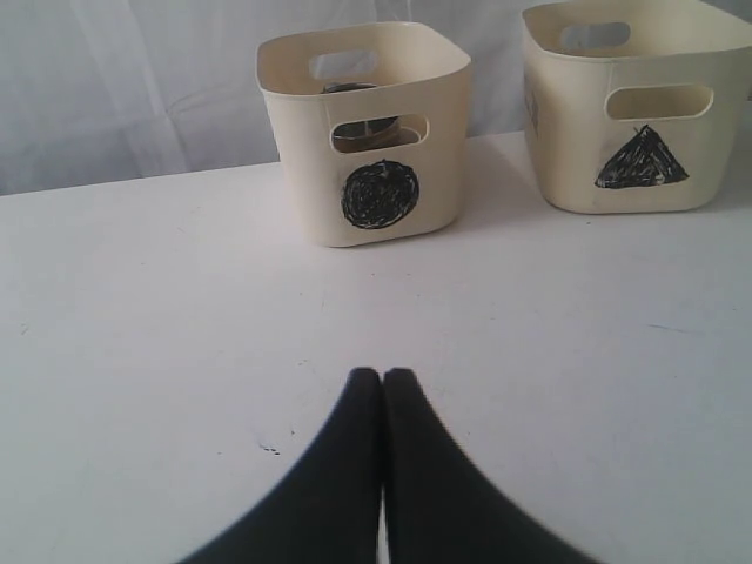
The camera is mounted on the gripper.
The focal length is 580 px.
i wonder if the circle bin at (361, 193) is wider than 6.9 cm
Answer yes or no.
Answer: yes
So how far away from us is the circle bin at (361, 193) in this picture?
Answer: roughly 486 mm
